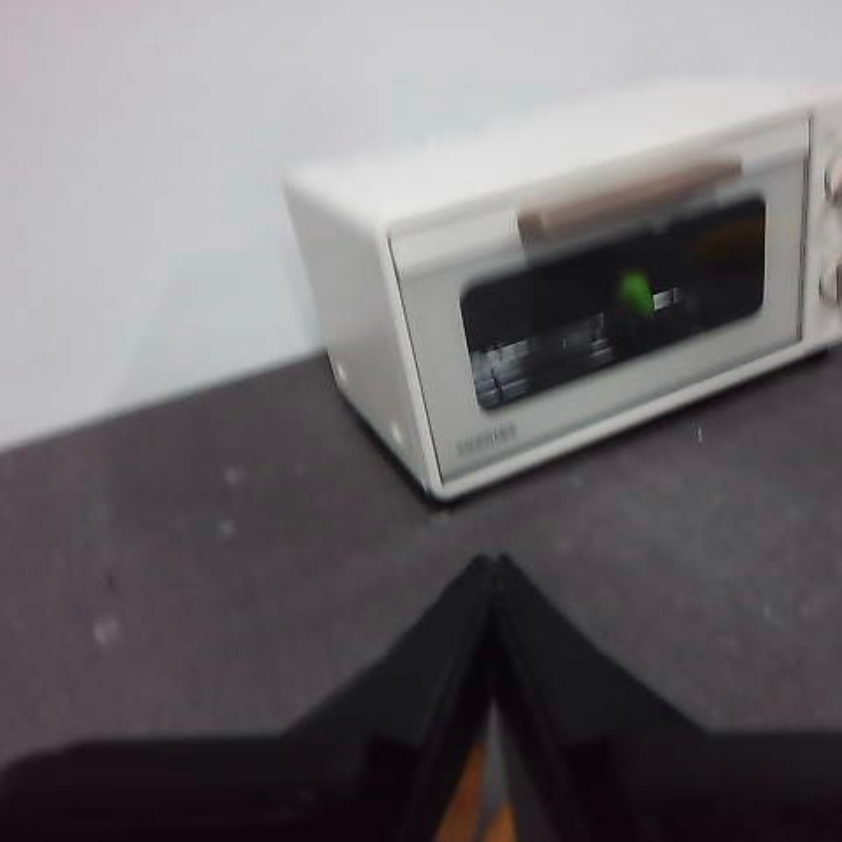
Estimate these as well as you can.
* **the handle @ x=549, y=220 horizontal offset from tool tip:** right 1.2 inches
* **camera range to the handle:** 17.0 inches
